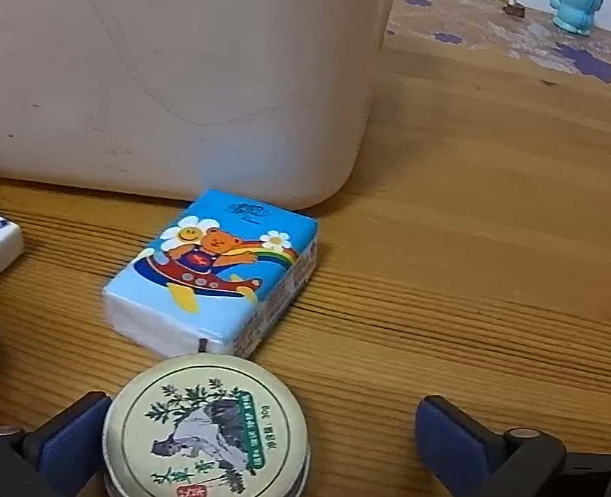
### Please estimate how far the tin @ [206, 454] lies from the point at [473, 276]. (in m)
0.134

### Check: the tin @ [206, 454] nearer than 0.3 meters to camera?
yes

### Are the camera and the point at [72, 241] separated by more than 0.32 meters?
no

### Checking: how far is the point at [473, 276] from my camera right now? (in m)
0.211

### If you measured from the camera, would the point at [539, 163] or the point at [512, 495] be closer?
point at [512, 495]

